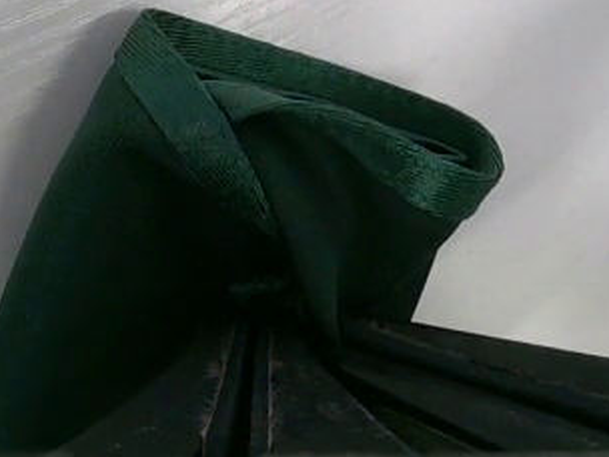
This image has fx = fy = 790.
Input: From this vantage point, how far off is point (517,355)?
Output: Approximately 11 cm.
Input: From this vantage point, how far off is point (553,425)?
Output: Approximately 10 cm.
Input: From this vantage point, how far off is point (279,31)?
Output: Approximately 14 cm.
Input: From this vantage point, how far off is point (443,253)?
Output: Approximately 20 cm.
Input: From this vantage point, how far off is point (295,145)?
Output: Approximately 12 cm.
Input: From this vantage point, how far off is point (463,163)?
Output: Approximately 14 cm.
